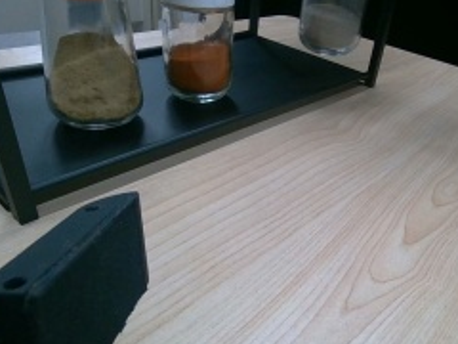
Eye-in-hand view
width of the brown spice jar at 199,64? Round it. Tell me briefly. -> Maybe 2 inches.
